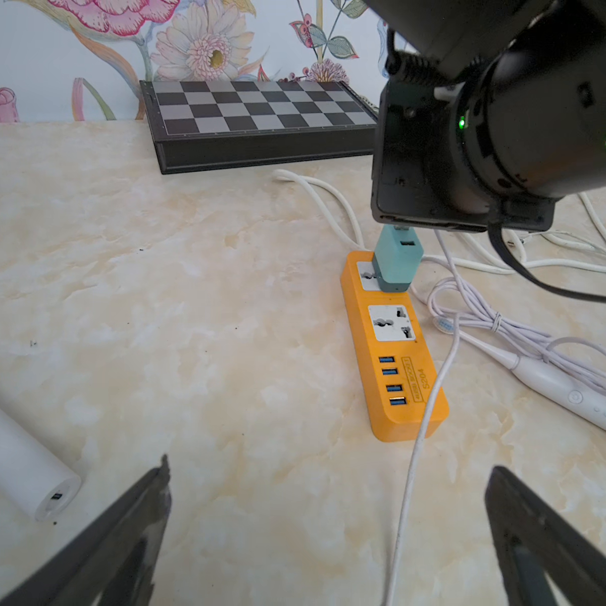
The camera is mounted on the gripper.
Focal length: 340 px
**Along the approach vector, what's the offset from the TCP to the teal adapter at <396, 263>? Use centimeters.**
19.5

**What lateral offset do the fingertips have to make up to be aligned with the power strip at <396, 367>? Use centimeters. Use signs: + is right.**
4.9

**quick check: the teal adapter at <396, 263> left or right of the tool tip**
right

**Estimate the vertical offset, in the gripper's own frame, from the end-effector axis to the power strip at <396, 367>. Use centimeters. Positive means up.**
-7.0

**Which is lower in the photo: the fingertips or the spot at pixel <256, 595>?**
the spot at pixel <256, 595>

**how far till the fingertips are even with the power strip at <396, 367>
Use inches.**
5.5

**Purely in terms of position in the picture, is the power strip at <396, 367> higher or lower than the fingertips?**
higher

